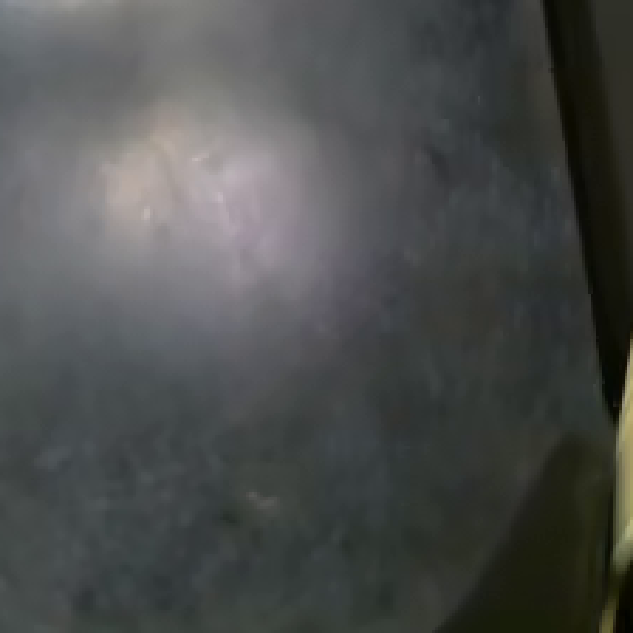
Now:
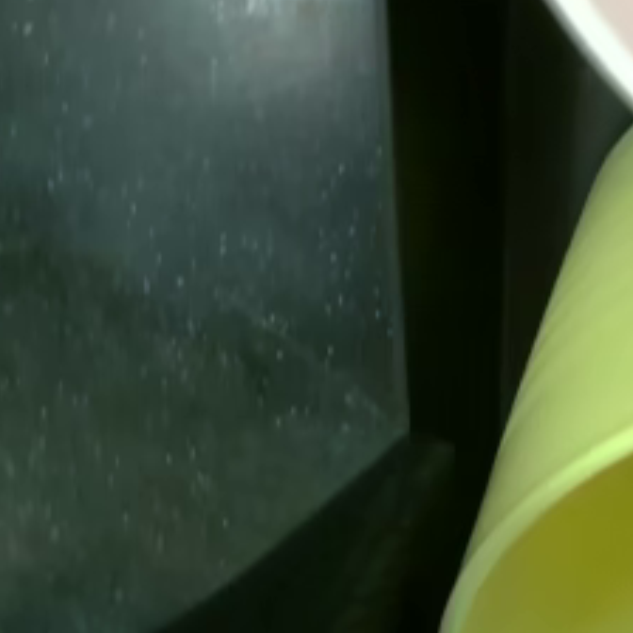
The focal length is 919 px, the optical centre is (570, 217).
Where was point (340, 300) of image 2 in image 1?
[480, 101]
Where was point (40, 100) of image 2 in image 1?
[314, 16]
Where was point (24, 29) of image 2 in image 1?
out of view
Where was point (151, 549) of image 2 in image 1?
[381, 325]
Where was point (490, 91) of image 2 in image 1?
out of view
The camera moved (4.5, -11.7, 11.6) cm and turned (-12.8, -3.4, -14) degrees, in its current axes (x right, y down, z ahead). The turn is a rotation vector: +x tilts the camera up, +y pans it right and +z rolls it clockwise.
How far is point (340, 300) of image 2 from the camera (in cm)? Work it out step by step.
In image 1: (480, 101)
Lens distortion: small
Corrected for the turn = (480, 101) rotated by (12.8, 3.4, 14) degrees = (589, -128)
Parallax in y = -128 - 300 = -428 px
Pixels from centre = -128 - 217 = -345 px
Depth = (focal length × move down - pixels from centre × move ahead) / parallax = (919 × (-11.7) - (-345) × 11.6) / (-428) = (-10752.3 - (-4002)) / (-428) = -6750.3 / (-428) = 15.8 cm
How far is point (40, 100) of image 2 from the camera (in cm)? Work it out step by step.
In image 1: (314, 16)
Lens distortion: small
Corrected for the turn = (314, 16) rotated by (12.8, 3.4, 14) degrees = (438, -263)
Parallax in x = 438 - 40 = 398 px
Pixels from centre = 438 - 570 = -132 px
Depth = (focal length × move right - pixels from centre × move ahead) / parallax = (919 × 4.5 - (-132) × 11.6) / 398 = (4135.5 - (-1531.2)) / 398 = 5666.7 / 398 = 14.2 cm
